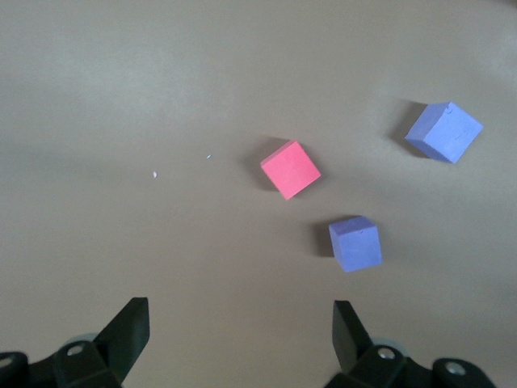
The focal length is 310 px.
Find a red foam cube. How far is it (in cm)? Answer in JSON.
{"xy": [289, 169], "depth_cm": 43.3}
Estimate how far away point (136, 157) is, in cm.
48.4
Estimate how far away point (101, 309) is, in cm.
53.9
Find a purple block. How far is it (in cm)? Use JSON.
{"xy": [444, 131], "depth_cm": 42.6}
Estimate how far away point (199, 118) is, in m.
0.474
